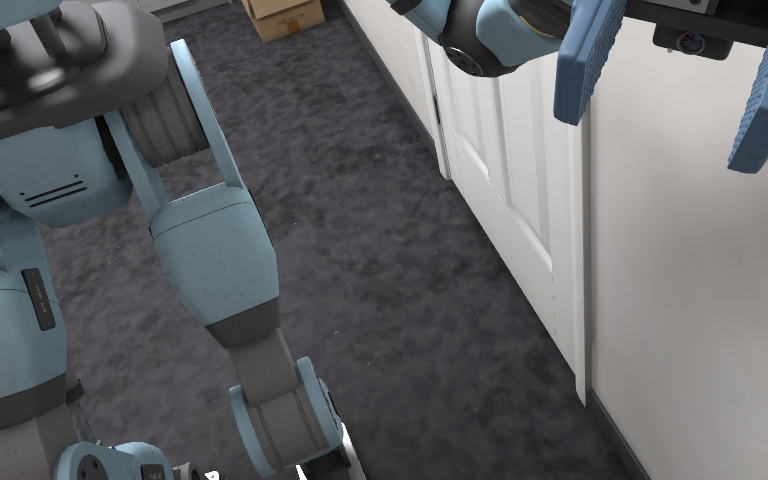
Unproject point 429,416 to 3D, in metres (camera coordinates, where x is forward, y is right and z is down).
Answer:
(1.524, 0.098, 0.379)

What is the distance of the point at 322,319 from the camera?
5.874 ft

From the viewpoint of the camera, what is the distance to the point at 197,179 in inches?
92.84

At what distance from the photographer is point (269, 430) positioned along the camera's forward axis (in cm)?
91.8

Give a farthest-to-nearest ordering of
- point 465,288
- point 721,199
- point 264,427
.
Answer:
point 465,288 → point 264,427 → point 721,199

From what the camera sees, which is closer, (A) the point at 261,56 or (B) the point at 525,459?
(B) the point at 525,459

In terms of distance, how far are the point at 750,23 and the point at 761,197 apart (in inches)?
18.10

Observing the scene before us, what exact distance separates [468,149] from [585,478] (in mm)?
816

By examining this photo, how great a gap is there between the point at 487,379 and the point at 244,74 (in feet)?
5.831

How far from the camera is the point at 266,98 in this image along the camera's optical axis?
2657mm

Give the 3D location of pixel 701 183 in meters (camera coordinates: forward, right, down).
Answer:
(0.768, 0.343, -0.061)

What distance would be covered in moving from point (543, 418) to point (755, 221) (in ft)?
2.832

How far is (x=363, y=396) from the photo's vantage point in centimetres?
159.6

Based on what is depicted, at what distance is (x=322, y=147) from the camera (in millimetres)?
2347

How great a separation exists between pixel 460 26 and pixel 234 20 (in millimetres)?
2794

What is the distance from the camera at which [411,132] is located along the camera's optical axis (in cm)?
230.7

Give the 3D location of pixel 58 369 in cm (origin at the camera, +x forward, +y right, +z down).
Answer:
(96.3, -44.2, 17.6)

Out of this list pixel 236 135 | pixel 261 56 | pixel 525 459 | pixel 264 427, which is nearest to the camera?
pixel 264 427

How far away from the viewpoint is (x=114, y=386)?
1768 millimetres

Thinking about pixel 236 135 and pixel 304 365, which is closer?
pixel 304 365

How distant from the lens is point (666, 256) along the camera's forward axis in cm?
90.7

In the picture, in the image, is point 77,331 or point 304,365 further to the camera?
point 77,331

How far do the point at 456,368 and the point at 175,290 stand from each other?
2.802 ft
